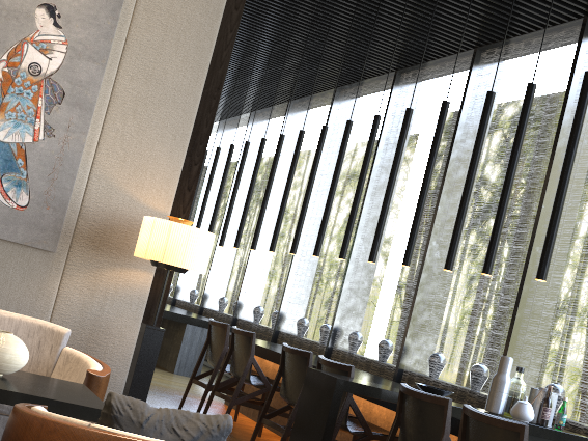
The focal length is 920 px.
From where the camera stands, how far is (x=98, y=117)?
15.6 feet

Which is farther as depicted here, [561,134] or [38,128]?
[561,134]

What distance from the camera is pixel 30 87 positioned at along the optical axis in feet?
15.0

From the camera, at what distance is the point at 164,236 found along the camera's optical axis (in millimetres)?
4439

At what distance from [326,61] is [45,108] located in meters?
6.39

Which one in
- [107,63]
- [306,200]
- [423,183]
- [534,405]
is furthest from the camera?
[306,200]

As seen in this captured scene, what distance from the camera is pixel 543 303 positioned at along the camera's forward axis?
7.23 m

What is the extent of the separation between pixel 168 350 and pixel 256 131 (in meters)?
4.37

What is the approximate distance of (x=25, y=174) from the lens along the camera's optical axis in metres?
4.57

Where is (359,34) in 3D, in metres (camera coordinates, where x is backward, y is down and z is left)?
(-9.44, -1.88, -0.66)

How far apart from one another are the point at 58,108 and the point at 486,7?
452cm

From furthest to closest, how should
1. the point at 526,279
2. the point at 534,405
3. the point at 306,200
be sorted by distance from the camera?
1. the point at 306,200
2. the point at 526,279
3. the point at 534,405

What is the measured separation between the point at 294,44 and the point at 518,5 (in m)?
3.16

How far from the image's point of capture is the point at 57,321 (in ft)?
15.4

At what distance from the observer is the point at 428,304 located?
8.81m

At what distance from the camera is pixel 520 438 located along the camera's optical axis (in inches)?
157

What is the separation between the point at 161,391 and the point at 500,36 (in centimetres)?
455

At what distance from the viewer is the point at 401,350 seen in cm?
872

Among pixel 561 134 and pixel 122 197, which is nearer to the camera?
pixel 122 197

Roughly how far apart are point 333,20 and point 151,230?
17.3 ft

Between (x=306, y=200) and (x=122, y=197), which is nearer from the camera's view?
(x=122, y=197)

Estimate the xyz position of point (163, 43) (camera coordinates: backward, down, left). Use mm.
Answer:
(-4899, -950, 701)

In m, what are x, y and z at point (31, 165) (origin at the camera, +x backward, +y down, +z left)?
(-4.58, -0.28, 1.33)
